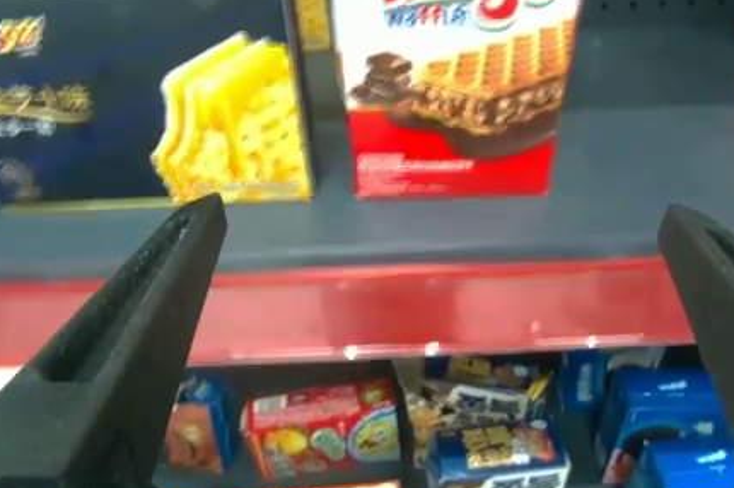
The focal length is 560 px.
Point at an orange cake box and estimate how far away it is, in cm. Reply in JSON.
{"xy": [320, 429], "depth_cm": 58.3}
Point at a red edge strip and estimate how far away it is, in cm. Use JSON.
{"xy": [381, 311], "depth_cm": 26.0}
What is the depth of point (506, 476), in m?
0.446
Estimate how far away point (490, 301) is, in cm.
26.0
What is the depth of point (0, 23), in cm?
22.7
